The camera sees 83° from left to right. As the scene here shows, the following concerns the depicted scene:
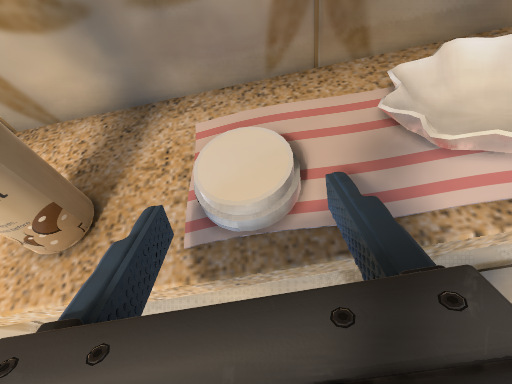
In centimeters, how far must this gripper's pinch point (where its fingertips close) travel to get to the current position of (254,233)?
3.0

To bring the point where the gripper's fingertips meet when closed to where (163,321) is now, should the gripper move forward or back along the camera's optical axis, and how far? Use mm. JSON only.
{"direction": "back", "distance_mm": 89}

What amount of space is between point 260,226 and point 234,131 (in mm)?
65

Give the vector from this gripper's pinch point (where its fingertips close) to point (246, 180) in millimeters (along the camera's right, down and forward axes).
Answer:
(0, -14, 11)

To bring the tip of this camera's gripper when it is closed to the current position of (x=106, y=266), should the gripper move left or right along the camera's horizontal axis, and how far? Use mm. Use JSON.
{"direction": "left", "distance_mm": 52}

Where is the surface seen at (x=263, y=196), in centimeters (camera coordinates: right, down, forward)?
(0.4, 0.2, 15.6)

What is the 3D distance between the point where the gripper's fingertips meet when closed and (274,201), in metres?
0.019

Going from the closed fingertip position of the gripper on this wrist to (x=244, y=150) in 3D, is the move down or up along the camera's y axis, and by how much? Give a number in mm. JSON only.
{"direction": "up", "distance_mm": 33}

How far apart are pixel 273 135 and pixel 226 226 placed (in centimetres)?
6.4

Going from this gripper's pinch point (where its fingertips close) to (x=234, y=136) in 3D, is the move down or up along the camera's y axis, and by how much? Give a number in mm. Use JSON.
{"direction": "up", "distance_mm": 43}

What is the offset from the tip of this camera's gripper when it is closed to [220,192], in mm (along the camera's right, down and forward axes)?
(-15, -7, 9)

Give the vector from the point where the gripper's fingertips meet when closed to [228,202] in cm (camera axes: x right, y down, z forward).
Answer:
(-1.0, -0.1, 0.5)

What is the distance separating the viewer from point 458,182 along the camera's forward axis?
6.80 inches

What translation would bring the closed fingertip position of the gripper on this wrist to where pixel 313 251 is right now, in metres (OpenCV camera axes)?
(0.038, 0.027, 0.012)

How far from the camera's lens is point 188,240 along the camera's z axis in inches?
7.11

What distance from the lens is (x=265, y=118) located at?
0.765ft

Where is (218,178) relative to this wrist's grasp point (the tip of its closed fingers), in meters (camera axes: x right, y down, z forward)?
(-0.017, -0.015, 0.015)

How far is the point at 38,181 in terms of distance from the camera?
0.161 m

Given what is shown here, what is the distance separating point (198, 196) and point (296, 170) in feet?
0.204

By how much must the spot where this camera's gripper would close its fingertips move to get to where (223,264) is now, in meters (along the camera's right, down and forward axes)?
(-0.014, 0.035, 0.017)
